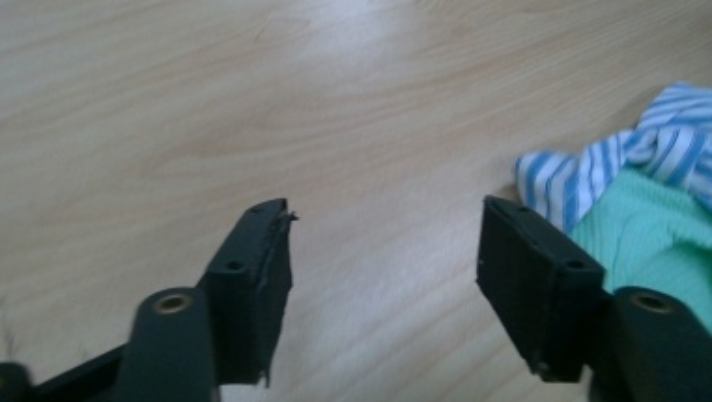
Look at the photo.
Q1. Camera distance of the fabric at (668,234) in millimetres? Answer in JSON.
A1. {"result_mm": 161}

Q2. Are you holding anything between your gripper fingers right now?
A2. No, the space between my fingers is empty.

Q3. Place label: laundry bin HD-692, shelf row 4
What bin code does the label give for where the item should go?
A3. HD-692

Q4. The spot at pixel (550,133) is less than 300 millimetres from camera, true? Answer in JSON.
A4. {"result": true}

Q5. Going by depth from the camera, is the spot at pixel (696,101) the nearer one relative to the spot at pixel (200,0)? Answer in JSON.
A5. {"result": true}

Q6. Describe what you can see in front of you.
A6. I see a light wood-grain surface with my two black gripper fingers open above it. On the right there is crumpled fabric, some of it blue-and-white striped and some of it plain green. The rest of the surface in view is mostly clear.

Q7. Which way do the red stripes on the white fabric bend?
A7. The stripes are blue, not red.

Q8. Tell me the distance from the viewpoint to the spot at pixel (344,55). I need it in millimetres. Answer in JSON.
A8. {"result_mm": 206}

